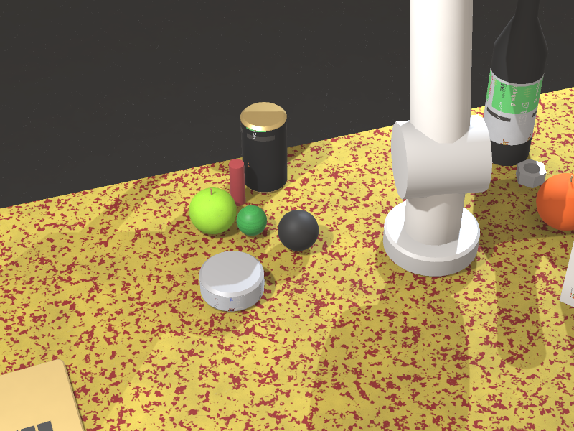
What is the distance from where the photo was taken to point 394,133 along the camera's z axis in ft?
4.455

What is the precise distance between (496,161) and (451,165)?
0.300 meters

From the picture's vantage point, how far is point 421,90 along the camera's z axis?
129.1 centimetres

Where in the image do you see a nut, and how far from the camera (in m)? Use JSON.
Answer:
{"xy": [530, 173], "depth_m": 1.538}

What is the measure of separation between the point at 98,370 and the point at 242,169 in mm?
359

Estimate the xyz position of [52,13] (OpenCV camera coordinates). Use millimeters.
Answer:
(-825, -712, 3691)

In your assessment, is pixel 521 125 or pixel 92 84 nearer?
pixel 521 125

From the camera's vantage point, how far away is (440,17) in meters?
1.243

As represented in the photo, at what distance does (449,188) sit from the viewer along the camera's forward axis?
1328mm

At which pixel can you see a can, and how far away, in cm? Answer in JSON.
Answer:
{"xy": [232, 281], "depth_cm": 136.0}

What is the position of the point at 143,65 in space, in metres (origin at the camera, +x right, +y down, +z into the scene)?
(-0.473, -0.492, 3.444)

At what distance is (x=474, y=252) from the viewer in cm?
141.9

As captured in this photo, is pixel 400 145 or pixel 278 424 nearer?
pixel 278 424

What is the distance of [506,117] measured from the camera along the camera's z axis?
152.5 cm

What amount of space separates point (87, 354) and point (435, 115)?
0.527 m

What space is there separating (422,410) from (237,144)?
1961 mm

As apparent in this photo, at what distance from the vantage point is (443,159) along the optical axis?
1.304 m

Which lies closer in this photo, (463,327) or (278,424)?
(278,424)

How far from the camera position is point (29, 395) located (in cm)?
125.3
